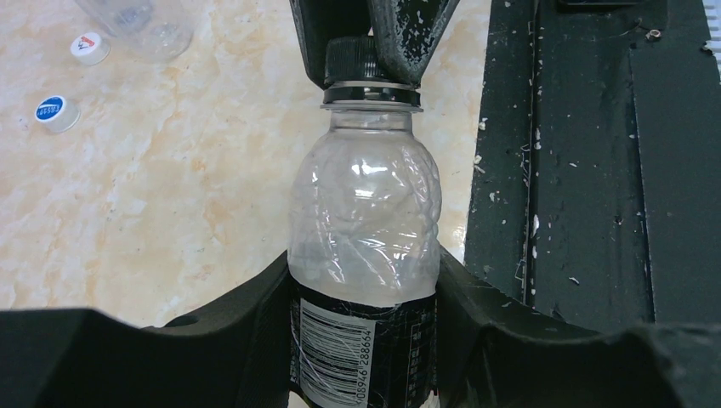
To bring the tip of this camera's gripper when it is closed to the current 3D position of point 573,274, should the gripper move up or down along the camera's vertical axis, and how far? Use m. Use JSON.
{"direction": "down", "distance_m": 0.022}

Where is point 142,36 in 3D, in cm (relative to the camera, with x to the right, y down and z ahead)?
(-21.1, -15.8, 34.3)

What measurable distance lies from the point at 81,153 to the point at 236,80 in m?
0.146

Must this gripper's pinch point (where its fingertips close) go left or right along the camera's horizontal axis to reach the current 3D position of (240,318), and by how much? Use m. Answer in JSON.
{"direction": "left", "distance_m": 0.026}

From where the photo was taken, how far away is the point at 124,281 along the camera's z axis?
255mm

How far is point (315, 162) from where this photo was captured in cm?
11.0

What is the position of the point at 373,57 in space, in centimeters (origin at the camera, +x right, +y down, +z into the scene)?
(0.2, -4.1, 10.3)

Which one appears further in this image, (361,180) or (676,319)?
(676,319)

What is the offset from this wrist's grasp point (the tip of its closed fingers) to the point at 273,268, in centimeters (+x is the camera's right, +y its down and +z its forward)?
(-2.9, 0.1, -3.4)

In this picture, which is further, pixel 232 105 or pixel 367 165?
pixel 232 105

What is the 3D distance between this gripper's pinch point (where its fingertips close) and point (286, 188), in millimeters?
135

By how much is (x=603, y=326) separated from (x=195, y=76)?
0.362 meters

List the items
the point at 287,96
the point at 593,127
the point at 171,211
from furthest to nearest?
the point at 287,96 → the point at 171,211 → the point at 593,127

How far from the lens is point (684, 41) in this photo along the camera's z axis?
0.860ft

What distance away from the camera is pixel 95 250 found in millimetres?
269

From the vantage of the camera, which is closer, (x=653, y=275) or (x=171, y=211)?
(x=653, y=275)

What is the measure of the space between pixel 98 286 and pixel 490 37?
363 mm

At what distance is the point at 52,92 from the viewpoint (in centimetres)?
34.9

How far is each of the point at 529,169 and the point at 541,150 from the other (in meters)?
0.016

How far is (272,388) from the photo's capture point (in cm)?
9.6

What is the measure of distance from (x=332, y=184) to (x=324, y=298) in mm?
32

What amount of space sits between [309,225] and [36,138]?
1.191ft

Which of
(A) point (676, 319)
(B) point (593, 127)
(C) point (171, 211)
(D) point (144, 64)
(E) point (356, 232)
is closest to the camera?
(E) point (356, 232)

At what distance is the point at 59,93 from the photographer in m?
0.347

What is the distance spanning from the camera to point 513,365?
68 mm

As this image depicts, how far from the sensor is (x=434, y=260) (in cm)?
10.9

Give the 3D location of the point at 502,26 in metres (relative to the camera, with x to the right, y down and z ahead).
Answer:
(0.118, -0.154, 0.317)
